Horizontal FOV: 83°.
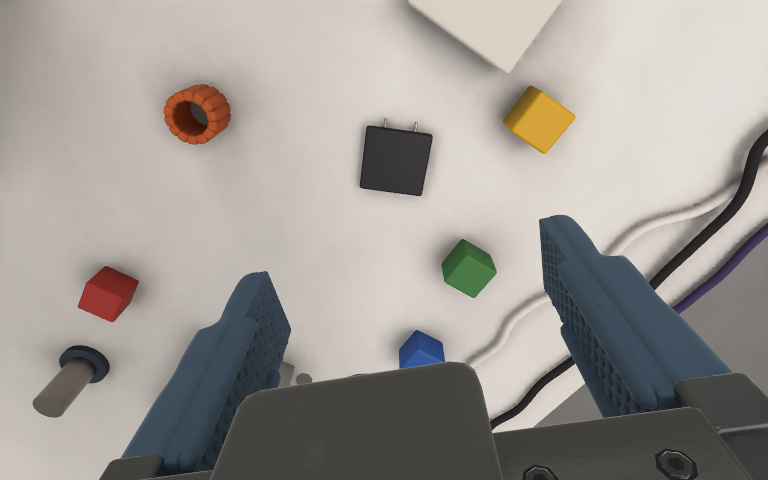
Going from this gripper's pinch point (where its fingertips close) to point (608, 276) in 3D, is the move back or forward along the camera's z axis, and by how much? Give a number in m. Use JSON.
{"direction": "back", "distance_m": 0.048}

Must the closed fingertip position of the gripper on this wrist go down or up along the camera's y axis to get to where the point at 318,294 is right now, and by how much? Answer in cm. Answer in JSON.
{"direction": "down", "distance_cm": 3.0}

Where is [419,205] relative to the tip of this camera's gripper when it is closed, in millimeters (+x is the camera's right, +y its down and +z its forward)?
(18, -38, 158)

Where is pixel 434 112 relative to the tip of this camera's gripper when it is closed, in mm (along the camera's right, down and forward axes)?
(25, -96, 127)

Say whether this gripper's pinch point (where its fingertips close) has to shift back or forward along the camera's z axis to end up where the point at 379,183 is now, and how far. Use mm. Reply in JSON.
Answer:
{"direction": "forward", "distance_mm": 144}

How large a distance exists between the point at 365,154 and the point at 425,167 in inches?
1.62

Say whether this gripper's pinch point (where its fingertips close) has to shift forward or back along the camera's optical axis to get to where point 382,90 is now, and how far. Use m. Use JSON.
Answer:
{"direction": "forward", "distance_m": 0.121}

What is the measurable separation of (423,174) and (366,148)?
4.2 centimetres

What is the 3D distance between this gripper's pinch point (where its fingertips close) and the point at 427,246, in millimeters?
176

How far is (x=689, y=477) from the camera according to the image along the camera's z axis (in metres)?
0.057

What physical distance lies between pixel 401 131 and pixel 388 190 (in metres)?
0.042

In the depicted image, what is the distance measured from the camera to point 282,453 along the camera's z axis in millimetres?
48

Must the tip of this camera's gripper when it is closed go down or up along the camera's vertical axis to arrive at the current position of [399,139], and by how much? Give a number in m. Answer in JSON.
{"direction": "up", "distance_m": 0.079}

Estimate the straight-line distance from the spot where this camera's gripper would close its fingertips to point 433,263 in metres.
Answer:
0.183

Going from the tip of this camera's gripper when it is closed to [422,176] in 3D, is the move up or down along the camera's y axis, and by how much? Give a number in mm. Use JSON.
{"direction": "up", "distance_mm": 57}

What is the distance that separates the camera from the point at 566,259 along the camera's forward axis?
0.122 meters

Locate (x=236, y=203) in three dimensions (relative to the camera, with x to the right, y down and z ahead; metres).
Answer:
(-0.107, -0.026, 0.318)

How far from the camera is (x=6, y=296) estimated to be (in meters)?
0.361

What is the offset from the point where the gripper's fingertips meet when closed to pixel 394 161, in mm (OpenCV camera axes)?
(-1, -66, 136)

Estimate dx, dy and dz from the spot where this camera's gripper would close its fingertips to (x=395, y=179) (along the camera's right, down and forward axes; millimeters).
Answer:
(0, -55, 142)
